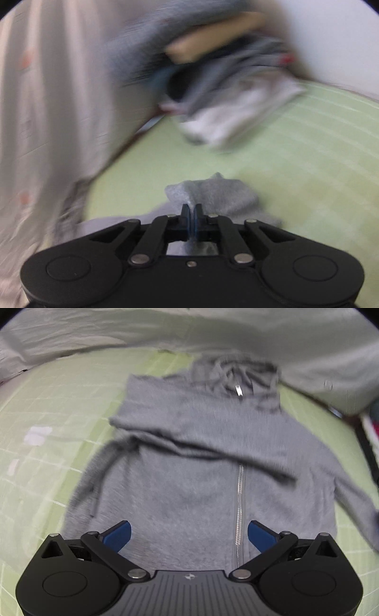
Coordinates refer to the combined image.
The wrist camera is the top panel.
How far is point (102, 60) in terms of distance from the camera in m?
0.394

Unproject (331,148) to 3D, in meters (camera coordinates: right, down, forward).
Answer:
(0.183, -0.022, 0.180)

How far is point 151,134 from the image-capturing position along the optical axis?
1.697 ft

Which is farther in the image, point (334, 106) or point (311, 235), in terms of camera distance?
point (334, 106)

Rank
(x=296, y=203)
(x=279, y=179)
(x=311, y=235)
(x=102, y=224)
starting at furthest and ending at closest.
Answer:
(x=102, y=224), (x=279, y=179), (x=296, y=203), (x=311, y=235)

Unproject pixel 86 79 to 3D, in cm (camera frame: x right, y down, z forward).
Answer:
(-31.1, -25.1, 40.1)

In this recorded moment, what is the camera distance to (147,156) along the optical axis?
1.439 ft

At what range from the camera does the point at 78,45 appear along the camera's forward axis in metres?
0.350

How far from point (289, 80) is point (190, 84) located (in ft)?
0.708

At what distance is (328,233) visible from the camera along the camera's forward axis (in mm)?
129

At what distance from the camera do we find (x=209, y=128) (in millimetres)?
279

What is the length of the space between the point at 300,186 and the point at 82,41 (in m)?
0.623

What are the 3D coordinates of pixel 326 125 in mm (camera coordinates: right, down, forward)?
(199, -59, 204)

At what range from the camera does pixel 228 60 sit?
0.830ft

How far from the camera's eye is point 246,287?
0.042 m

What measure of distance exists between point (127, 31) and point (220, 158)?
30.1 centimetres

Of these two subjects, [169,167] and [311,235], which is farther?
[169,167]

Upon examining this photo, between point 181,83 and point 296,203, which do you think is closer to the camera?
point 296,203

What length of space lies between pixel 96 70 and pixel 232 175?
465 mm

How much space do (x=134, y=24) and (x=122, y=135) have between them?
13.33 inches

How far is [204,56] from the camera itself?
0.893 ft

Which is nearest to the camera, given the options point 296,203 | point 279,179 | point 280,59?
point 296,203

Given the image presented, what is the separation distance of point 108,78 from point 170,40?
269 millimetres
